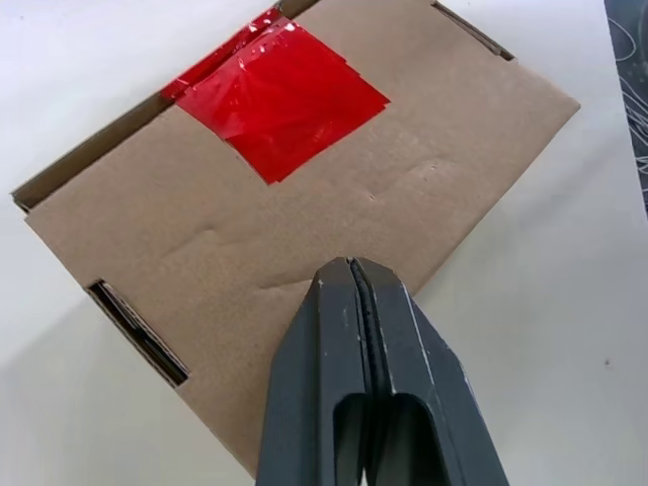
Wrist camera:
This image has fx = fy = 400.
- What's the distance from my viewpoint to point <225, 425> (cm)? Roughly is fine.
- Approximately 9 cm.
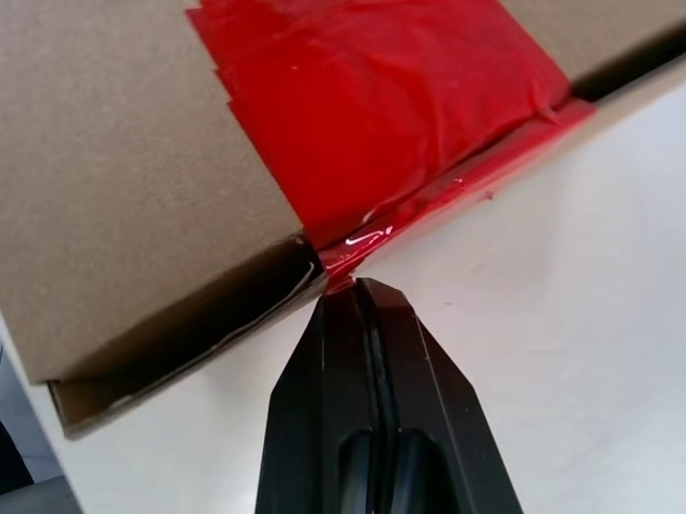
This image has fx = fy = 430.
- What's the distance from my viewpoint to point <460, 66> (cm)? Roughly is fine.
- Approximately 8 cm.
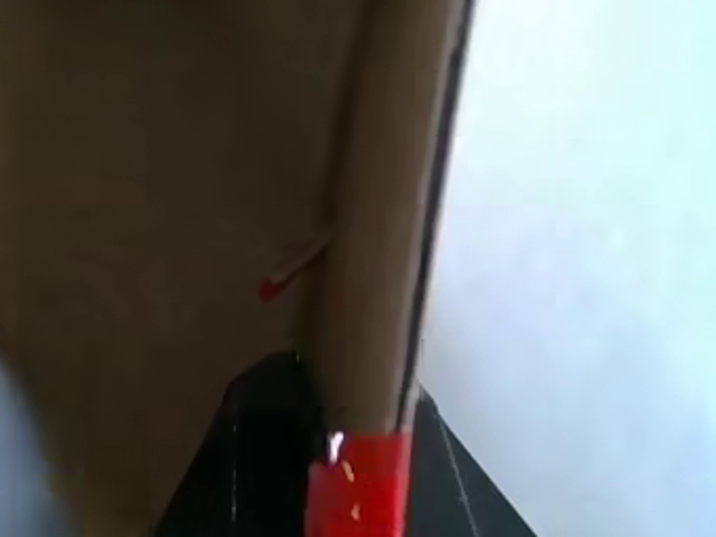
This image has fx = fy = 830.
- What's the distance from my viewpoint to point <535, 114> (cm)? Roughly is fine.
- Approximately 12 cm.
